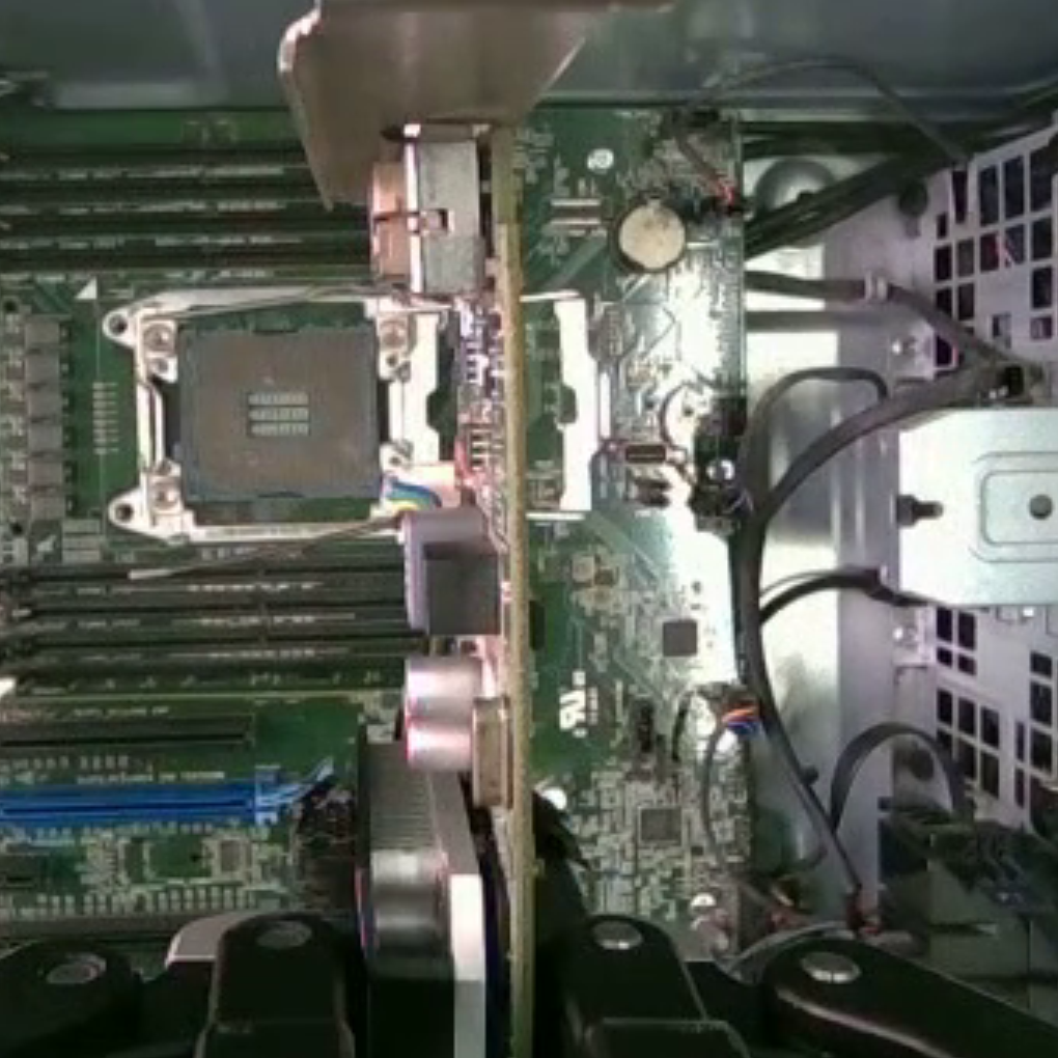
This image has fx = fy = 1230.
Input: Would the test x < width / 2 evaluate to true for the CPU socket?
Output: yes
Input: Which side of the CPU socket would you tap to send it away from the middle of the picture, left or right?
Output: right
